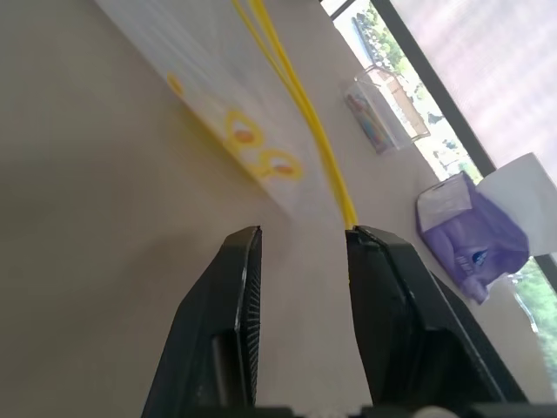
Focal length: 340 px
(1) What's the range from the camera to the spot at (216, 228)?
Solution: Roughly 0.155 m
(2) dist the spot at (216, 228) to the spot at (116, 267)?
Solution: Roughly 0.051 m
(3) Estimate how far from the lens the spot at (519, 172) is.
Solution: Roughly 0.353 m
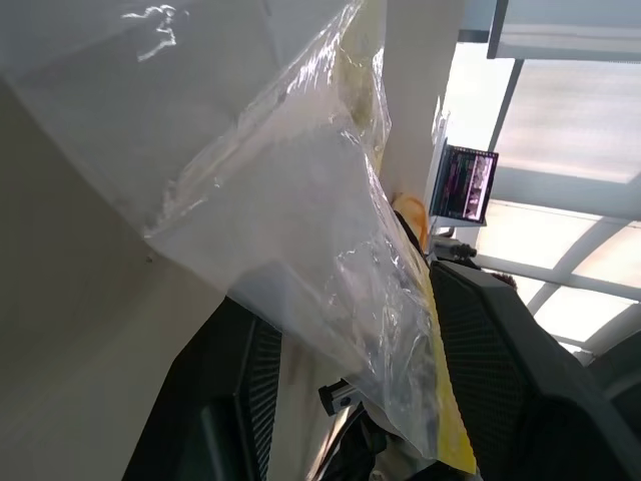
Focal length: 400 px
(4) What's the range from the camera to the spot at (560, 32)?
Solution: Roughly 1.116 m
(5) dist the spot at (615, 31) to the spot at (560, 32)?
Solution: Roughly 0.132 m
(6) Estimate how far from the lens the spot at (509, 323) is.
Solution: Roughly 0.069 m
